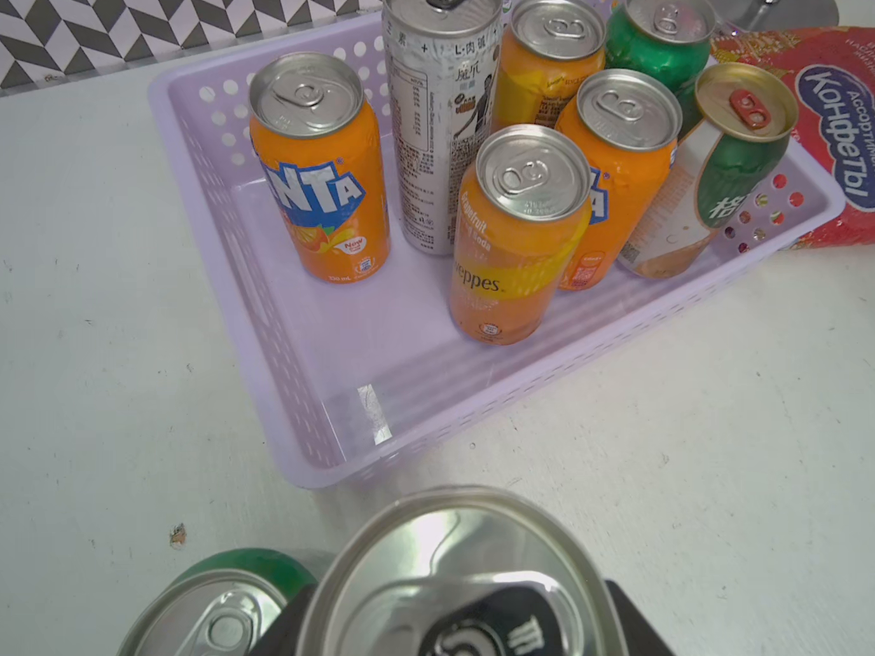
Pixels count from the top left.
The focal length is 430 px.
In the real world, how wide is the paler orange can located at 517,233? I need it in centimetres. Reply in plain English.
Measured across, the paler orange can located at 517,233 comes to 6 centimetres.

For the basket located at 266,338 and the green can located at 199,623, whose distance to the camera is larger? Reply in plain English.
Of the basket located at 266,338 and the green can located at 199,623, the more remote from the camera is the basket.

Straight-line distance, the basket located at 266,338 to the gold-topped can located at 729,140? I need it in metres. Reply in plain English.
The Euclidean distance from the basket located at 266,338 to the gold-topped can located at 729,140 measures 0.26 metres.

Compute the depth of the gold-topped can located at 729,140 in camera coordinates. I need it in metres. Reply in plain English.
Along the camera's viewing axis, the gold-topped can located at 729,140 is 0.22 metres out.

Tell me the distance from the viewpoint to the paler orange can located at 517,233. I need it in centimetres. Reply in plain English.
Looking through the camera, the paler orange can located at 517,233 is about 20 centimetres away.

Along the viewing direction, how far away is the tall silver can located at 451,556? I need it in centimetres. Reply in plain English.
The camera sees the tall silver can located at 451,556 at a depth of 8 centimetres.

